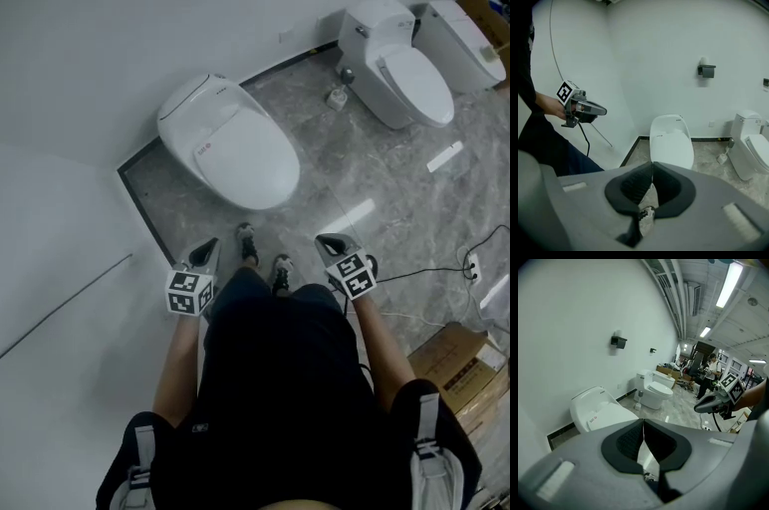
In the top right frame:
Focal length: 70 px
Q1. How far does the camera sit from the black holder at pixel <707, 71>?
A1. ~0.48 m.

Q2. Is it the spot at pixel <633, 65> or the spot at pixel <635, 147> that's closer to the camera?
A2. The spot at pixel <633, 65>.

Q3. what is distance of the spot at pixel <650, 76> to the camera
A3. ~0.83 m.

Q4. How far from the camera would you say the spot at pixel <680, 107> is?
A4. ~0.89 m.

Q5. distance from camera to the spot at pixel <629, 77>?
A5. ~0.93 m.

